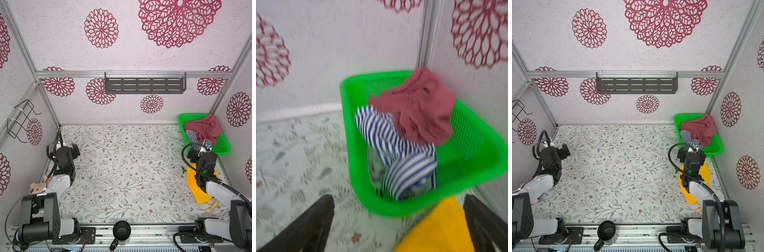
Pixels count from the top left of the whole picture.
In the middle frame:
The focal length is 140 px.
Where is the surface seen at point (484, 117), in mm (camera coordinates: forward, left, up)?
(289, -229, 19)

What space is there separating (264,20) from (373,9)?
24.7cm

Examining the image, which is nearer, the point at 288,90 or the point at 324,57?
the point at 324,57

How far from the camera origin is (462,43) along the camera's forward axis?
1.033 ft

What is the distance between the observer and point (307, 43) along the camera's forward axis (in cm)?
38.8

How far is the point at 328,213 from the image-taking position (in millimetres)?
97

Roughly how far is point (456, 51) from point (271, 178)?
1.617 ft

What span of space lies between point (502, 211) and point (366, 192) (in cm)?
30.5

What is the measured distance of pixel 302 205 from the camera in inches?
10.61

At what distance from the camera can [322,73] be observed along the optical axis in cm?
44.1

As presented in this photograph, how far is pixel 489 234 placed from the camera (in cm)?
6.6

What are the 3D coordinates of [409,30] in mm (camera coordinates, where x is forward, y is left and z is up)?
(420, -87, 273)

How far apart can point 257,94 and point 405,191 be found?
47.8 centimetres

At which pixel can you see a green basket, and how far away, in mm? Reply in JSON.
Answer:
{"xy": [348, 130], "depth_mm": 256}

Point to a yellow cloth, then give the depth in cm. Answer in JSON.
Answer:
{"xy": [439, 229], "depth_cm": 21.4}

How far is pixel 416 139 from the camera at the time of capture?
32.2cm

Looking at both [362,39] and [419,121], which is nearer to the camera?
[419,121]

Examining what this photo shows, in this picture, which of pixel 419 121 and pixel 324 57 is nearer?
pixel 419 121

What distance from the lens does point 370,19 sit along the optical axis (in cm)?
38.3
